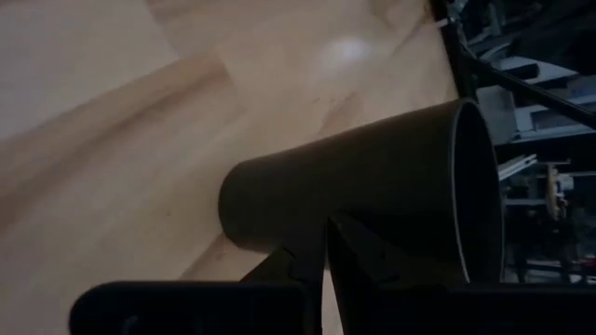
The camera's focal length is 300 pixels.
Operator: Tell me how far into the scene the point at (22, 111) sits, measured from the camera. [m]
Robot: 0.112 m
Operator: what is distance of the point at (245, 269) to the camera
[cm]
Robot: 18.2 cm
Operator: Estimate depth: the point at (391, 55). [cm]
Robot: 37.3 cm
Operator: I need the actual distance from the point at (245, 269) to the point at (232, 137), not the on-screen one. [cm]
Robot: 8.1 cm
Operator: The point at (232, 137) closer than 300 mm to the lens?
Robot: yes
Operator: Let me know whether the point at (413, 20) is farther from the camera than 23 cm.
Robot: yes
